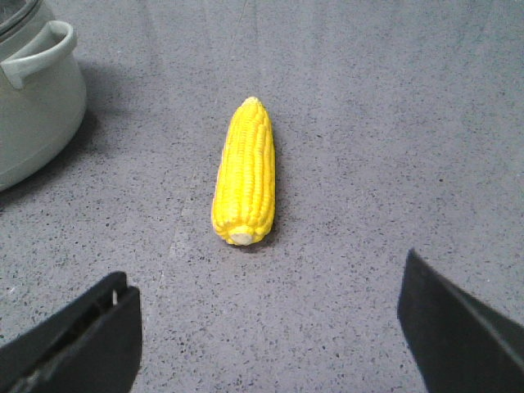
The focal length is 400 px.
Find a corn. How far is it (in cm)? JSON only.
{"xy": [242, 212], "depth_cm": 31.0}
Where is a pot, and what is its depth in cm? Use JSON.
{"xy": [42, 86], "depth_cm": 35.1}
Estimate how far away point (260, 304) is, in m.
0.302
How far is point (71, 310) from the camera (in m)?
0.090
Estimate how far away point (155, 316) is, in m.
0.299
